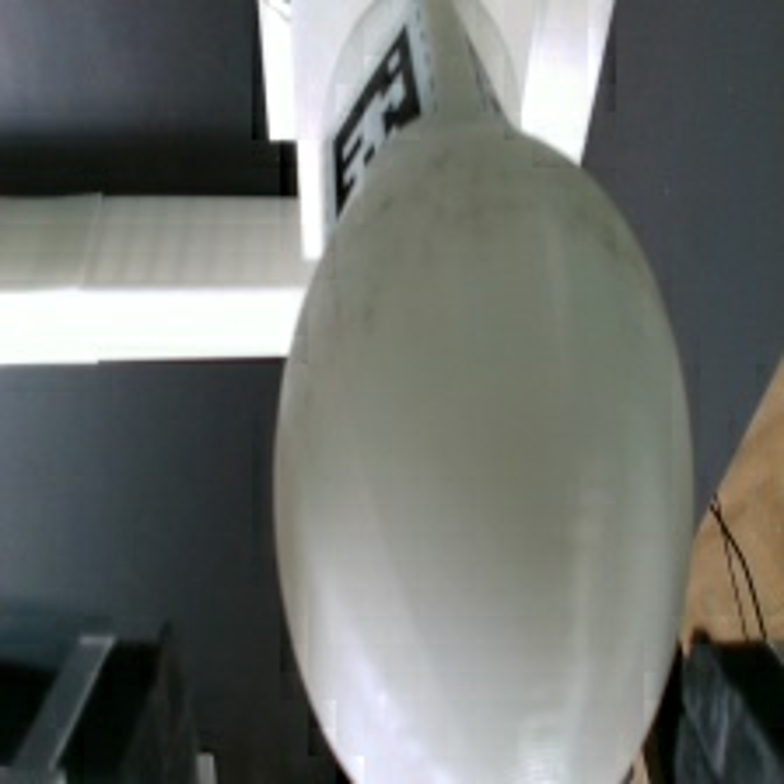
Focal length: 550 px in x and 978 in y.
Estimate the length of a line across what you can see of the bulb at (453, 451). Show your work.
Actual size ≈ 5.4 cm
Edges: (278, 451), (687, 451)
Size in pixels = 687 - 278 = 409 px
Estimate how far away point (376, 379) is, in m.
0.07
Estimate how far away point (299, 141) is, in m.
0.14
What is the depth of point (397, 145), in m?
0.08
